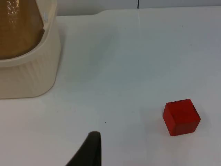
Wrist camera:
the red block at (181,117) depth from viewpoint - 37.3 cm
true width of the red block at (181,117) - 6.7 cm
